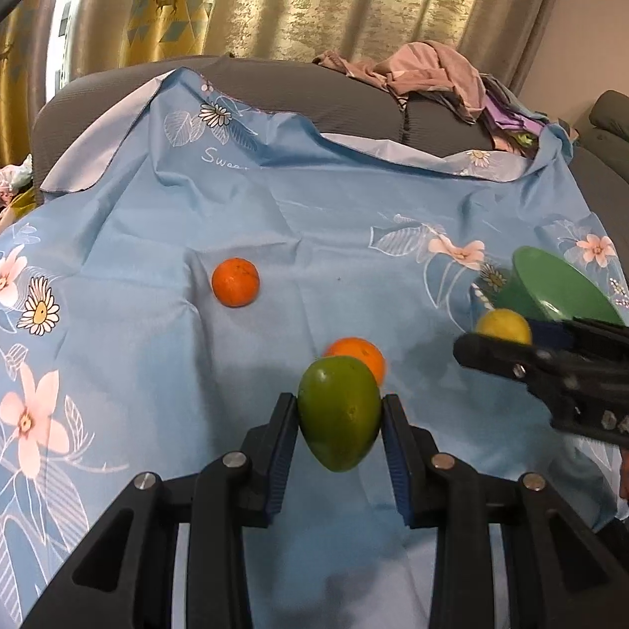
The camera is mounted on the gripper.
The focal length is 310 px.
Width-wise, the green fruit seen at (338, 390) comes in at 1.2 inches.
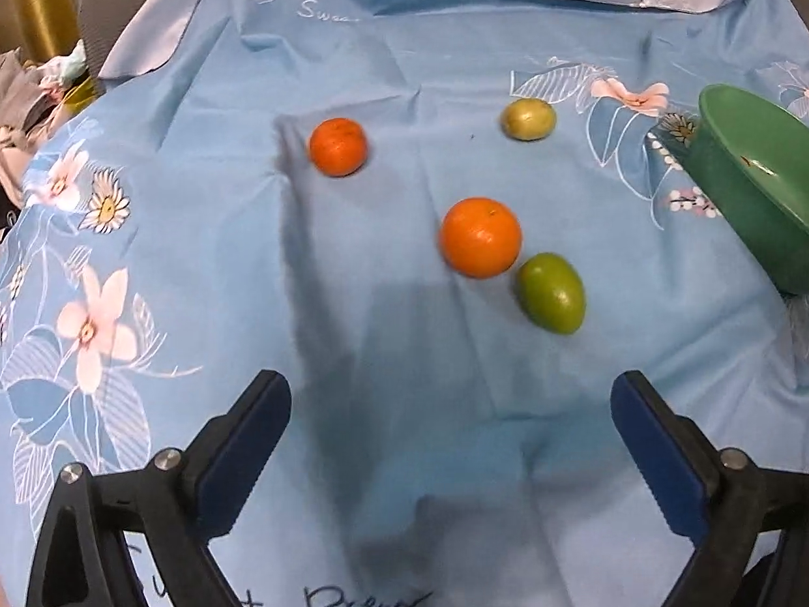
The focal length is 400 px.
Width-wise, the orange seen at (481, 238) comes in at 1.8 inches.
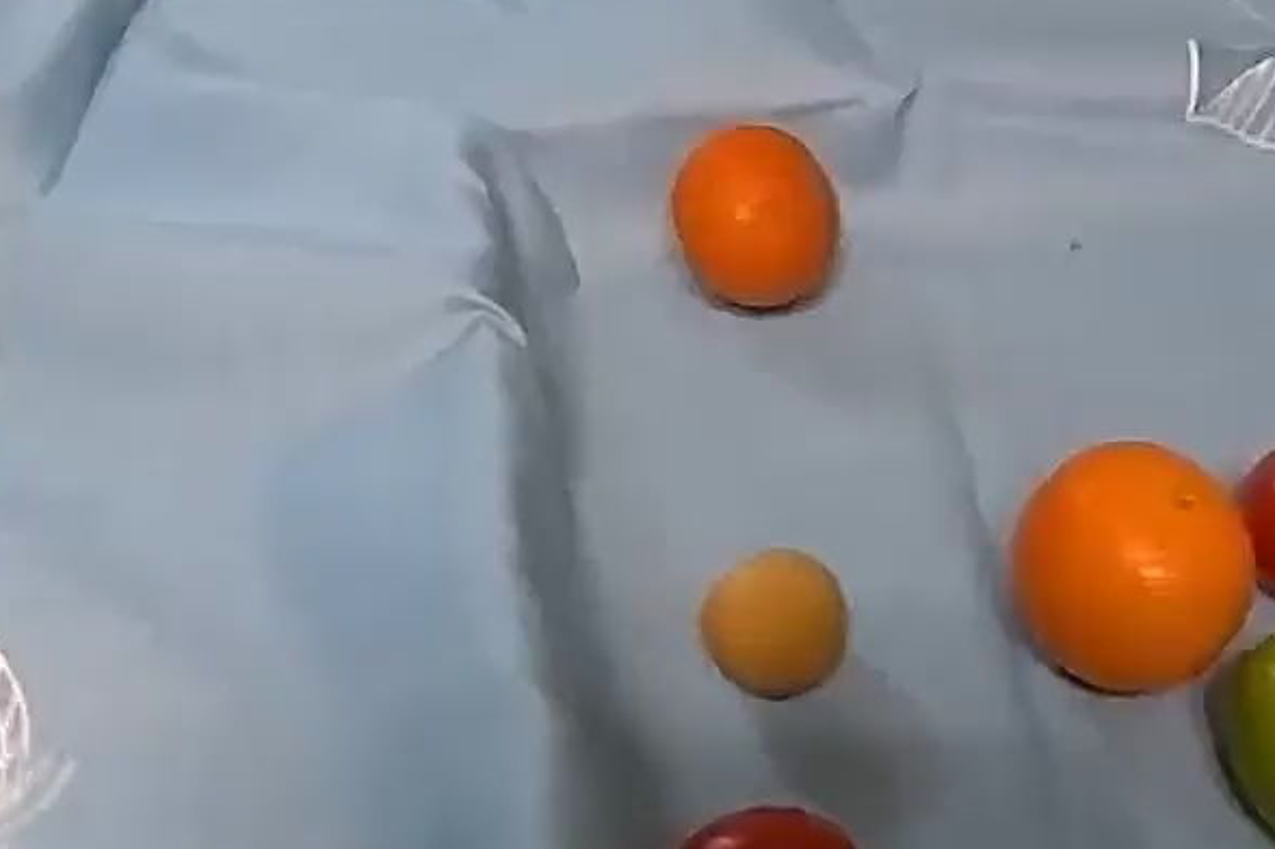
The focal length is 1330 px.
Width-wise, the yellow-green fruit seen at (771, 616) comes in at 1.0 inches.
